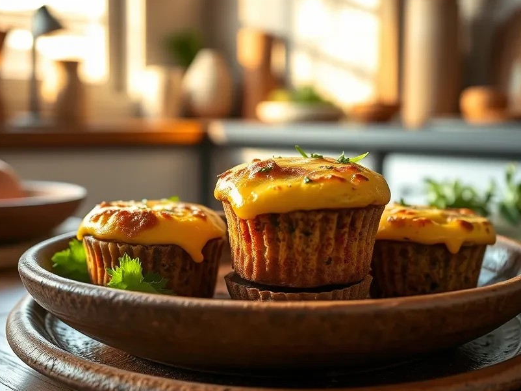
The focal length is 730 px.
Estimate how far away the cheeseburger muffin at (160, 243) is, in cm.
67.3
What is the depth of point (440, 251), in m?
0.709
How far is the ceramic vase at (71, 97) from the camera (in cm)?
310.5
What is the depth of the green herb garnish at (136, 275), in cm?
59.9
